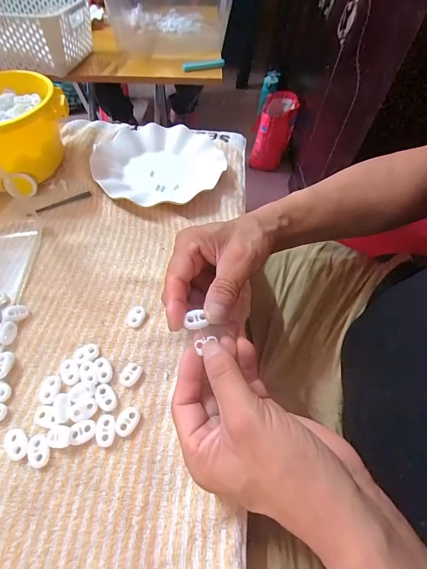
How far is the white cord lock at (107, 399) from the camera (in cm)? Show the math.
Endpoints: (105, 383), (105, 412)
True span ≈ 2.4 cm
Span in pixels = 412 − 383 = 29 px
Focal length ≈ 300 px
Distance = focal length × true span ÷ span in pixels = 300 × 2.4 ÷ 29 = 24.8 cm
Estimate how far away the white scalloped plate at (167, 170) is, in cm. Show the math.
Endpoints: (90, 169), (226, 159)
True span ≈ 20.7 cm
Span in pixels = √((226 − 90)² + (169 − 159)²) = 136 px
Distance = focal length × true span ÷ span in pixels = 300 × 20.7 ÷ 136 = 45.7 cm
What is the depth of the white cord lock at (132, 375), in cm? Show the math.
Endpoints: (136, 363), (124, 387)
True span ≈ 2.4 cm
Span in pixels = √((136 − 124)² + (387 − 363)²) = 27 px
Distance = focal length × true span ÷ span in pixels = 300 × 2.4 ÷ 27 = 26.7 cm
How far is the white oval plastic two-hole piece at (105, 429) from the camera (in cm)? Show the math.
Endpoints: (105, 414), (105, 448)
True span ≈ 2.7 cm
Span in pixels = 448 − 414 = 34 px
Distance = focal length × true span ÷ span in pixels = 300 × 2.7 ÷ 34 = 23.8 cm
